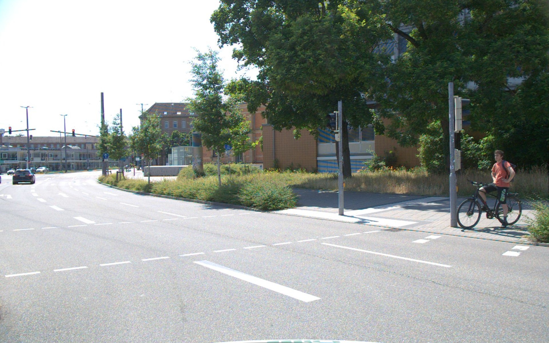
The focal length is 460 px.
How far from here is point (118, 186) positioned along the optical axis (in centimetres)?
3697

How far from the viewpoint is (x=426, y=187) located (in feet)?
65.6

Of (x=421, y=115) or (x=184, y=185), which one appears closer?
(x=421, y=115)

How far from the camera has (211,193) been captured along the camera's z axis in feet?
68.8

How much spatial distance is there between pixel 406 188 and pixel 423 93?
13.2ft

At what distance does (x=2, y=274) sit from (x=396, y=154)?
32.8m

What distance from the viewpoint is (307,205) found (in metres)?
18.1

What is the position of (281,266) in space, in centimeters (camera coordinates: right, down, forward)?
(4, 148, 735)

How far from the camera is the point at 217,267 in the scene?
7.37m

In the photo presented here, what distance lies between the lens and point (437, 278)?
21.6 ft

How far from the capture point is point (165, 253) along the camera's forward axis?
8.64 meters

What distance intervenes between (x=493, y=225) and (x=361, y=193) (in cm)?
1017

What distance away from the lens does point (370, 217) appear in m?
14.0

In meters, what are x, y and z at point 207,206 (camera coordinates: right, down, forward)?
(-3.08, 1.55, 19.91)

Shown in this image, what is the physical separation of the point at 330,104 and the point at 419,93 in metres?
4.39

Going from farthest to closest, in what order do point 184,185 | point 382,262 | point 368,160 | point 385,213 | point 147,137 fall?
point 368,160, point 147,137, point 184,185, point 385,213, point 382,262

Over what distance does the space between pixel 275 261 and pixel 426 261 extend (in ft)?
8.35

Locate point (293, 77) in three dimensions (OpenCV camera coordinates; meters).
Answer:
(0.66, -3.87, 20.47)

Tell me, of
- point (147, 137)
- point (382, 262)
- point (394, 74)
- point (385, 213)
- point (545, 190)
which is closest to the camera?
point (382, 262)

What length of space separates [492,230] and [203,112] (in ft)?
45.6

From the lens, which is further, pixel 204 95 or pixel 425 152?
pixel 425 152

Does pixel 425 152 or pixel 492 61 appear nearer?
pixel 492 61

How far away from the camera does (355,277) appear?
6622 mm
